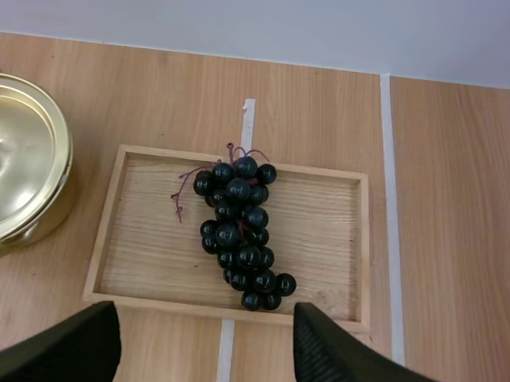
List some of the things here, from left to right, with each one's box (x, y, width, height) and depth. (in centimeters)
- wooden tray: [85, 146, 285, 186]; 34.4 cm
- black grape bunch: [180, 143, 116, 168]; 30.5 cm

